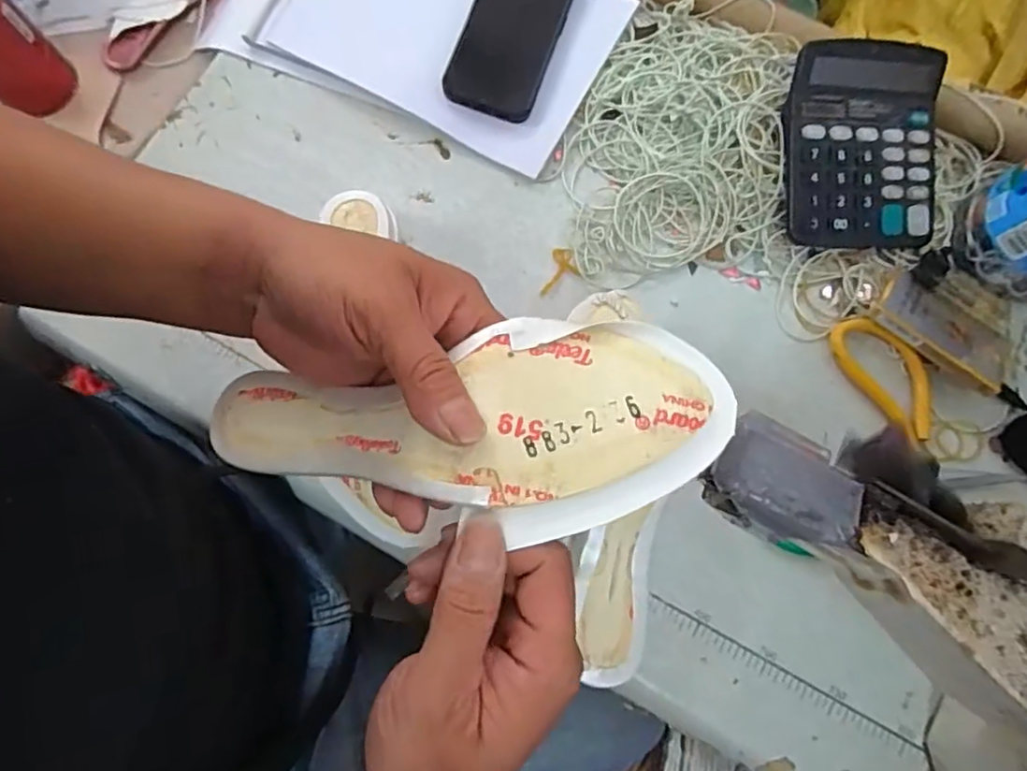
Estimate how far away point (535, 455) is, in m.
0.26
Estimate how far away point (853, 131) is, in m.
0.46
